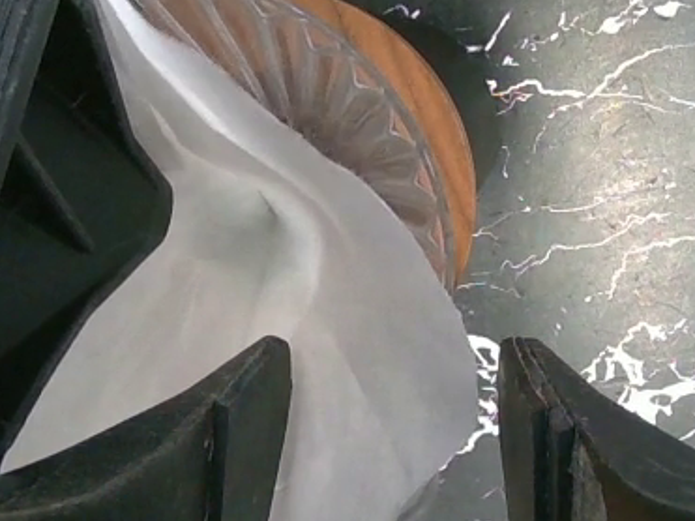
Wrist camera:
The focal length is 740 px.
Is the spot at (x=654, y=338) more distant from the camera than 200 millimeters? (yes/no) Yes
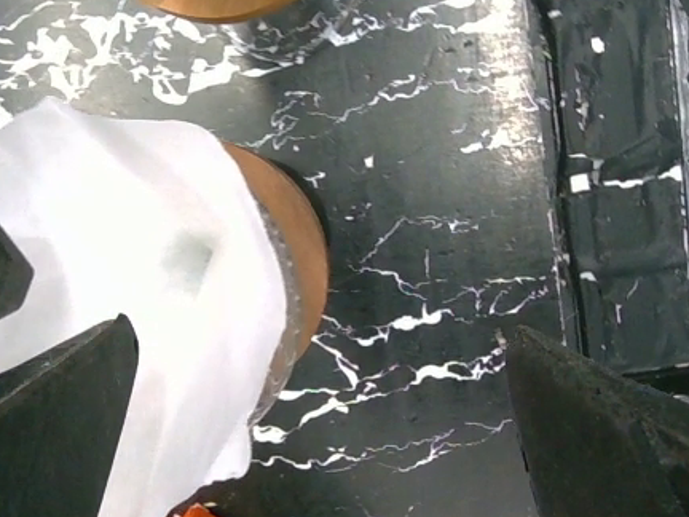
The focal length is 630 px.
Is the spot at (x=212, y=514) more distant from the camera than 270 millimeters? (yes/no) Yes
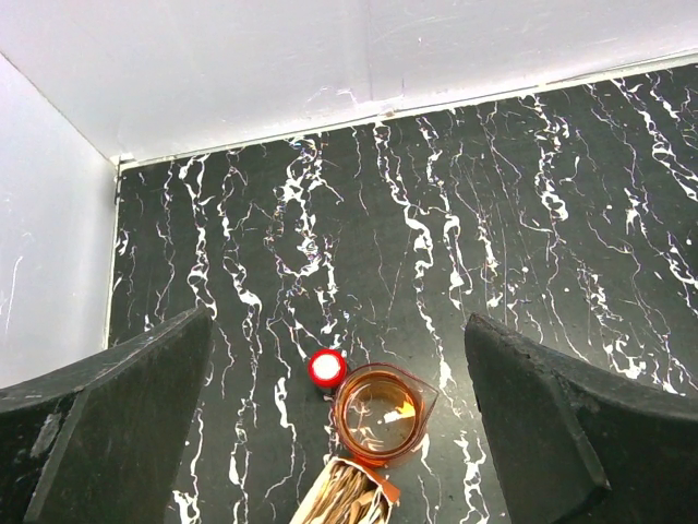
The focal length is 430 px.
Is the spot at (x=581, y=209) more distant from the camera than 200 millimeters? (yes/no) Yes
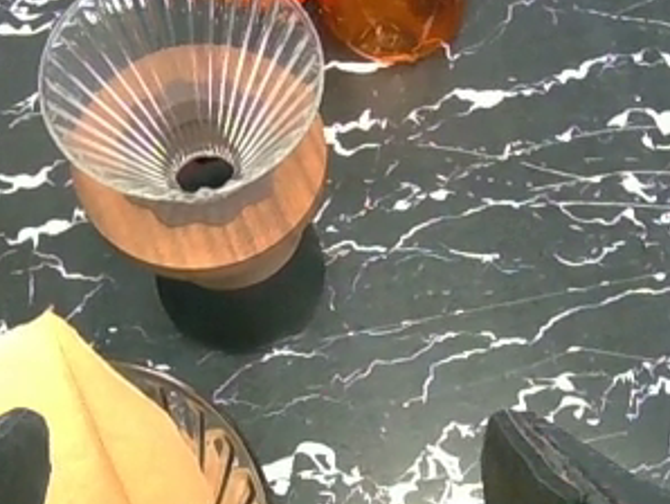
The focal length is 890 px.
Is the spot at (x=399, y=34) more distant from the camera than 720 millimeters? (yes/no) No
